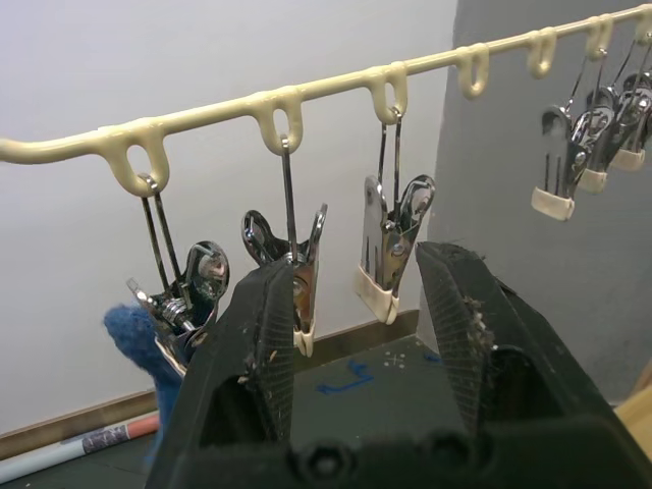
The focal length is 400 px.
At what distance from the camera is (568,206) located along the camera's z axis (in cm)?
22.1

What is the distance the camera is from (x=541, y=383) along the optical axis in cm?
6.3

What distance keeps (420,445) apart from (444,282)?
0.119ft

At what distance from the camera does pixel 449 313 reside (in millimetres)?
81

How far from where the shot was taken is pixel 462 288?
0.252ft

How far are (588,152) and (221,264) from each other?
204 mm

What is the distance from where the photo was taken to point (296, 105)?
0.471 feet

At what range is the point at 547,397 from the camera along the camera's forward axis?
0.062 meters

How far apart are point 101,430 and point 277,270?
1.064 metres

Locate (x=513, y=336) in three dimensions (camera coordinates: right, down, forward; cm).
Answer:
(3.1, 1.5, 6.7)

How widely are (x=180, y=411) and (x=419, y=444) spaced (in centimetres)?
3.6

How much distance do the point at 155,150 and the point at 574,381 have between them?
0.148m

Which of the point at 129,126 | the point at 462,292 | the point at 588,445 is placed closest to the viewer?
the point at 588,445

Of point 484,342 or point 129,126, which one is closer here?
point 484,342

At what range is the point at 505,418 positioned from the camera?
0.228 ft

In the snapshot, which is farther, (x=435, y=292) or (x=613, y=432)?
(x=435, y=292)

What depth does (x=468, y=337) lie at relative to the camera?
71 mm

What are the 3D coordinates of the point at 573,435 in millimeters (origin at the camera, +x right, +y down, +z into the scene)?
(31, 24, 51)

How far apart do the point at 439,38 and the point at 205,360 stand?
962 millimetres

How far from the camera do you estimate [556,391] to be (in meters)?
0.061

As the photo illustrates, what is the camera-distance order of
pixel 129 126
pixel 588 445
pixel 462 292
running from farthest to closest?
pixel 129 126 > pixel 462 292 > pixel 588 445

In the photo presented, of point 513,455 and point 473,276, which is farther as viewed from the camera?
point 473,276

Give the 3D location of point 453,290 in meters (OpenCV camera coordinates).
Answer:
(0.024, 0.009, 0.078)
